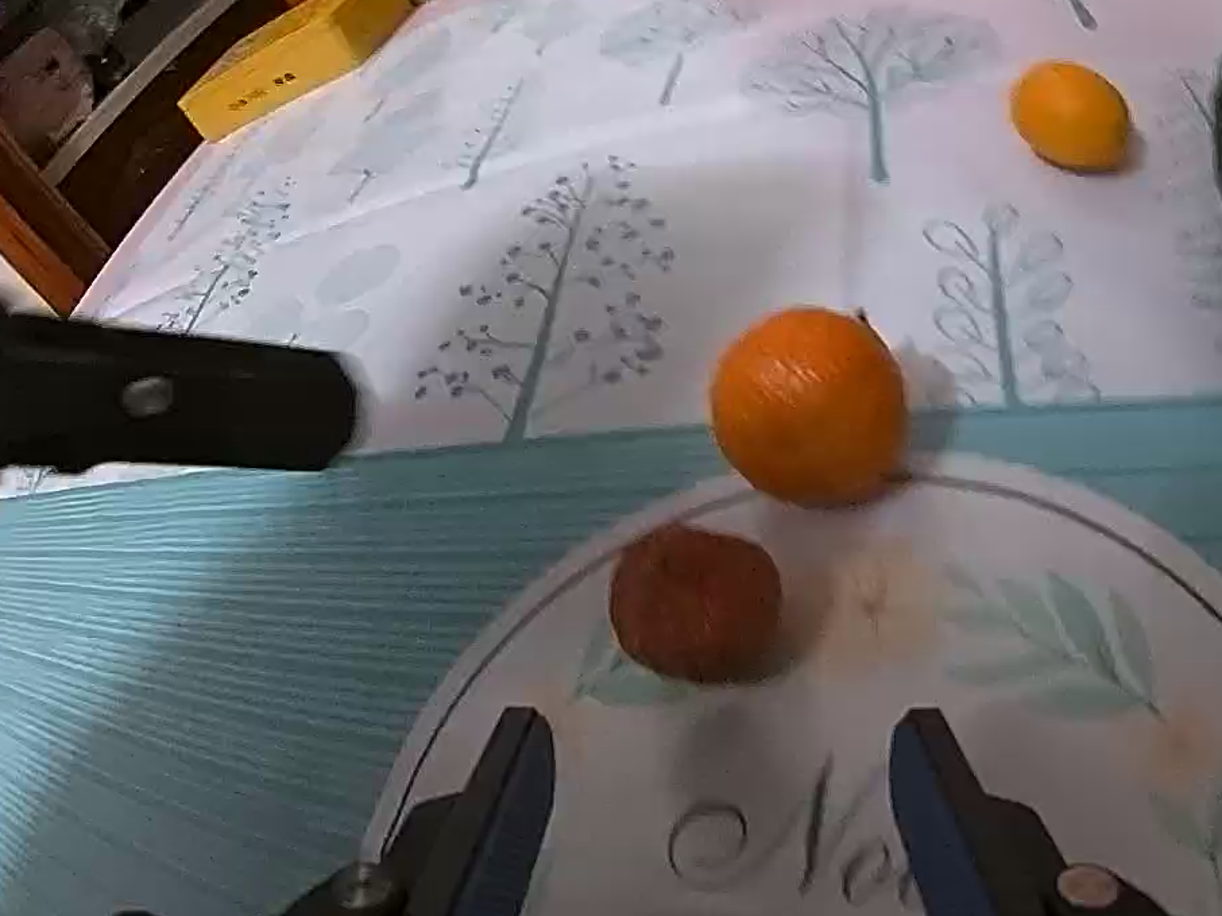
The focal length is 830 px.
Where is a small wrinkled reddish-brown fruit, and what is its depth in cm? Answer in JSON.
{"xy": [695, 603], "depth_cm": 14.1}
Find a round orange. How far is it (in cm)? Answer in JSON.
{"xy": [809, 404], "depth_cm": 15.0}
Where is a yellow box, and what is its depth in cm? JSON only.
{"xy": [301, 73], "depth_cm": 47.3}
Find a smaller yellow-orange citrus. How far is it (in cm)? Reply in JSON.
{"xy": [1070, 113], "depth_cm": 19.1}
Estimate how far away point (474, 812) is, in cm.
9.2
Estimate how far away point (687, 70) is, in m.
0.303
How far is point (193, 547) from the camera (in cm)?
24.3
